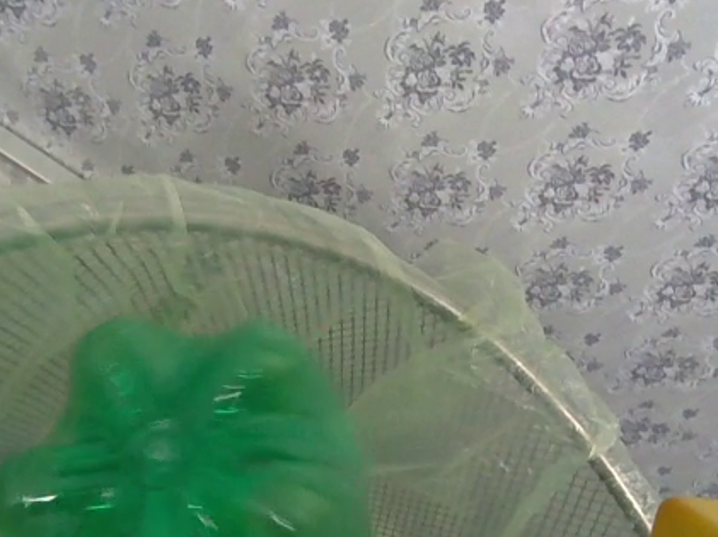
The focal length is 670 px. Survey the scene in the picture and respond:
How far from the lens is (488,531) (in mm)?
215

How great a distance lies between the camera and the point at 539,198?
1.439ft

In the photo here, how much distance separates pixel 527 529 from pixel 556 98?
0.861ft

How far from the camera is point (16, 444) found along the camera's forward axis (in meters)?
0.168

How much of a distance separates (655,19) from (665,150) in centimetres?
8.1

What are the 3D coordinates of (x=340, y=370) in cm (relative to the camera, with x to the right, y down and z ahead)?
(-0.6, 3.0, 19.3)

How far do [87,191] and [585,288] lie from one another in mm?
411

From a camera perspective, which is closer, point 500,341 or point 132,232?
point 132,232

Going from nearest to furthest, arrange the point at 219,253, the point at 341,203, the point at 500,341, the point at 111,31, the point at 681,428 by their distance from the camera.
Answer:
the point at 219,253 < the point at 500,341 < the point at 111,31 < the point at 341,203 < the point at 681,428

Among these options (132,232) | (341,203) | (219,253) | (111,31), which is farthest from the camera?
(341,203)

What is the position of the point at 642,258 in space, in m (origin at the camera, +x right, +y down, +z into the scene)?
(0.188, -0.007, 0.456)

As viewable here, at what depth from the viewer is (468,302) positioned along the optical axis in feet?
0.624

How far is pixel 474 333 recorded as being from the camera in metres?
0.188

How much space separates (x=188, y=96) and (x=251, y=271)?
0.995 ft

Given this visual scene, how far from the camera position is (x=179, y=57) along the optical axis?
0.417 meters

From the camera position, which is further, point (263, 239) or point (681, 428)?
point (681, 428)

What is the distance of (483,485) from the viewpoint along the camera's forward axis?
0.685 feet

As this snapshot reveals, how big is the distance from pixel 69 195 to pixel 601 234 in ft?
1.263

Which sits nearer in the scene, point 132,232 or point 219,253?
point 132,232

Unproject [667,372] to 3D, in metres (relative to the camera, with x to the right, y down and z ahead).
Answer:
(0.236, 0.080, 0.522)

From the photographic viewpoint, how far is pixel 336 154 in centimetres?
44.5

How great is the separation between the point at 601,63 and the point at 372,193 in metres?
0.163

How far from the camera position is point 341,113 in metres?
0.423
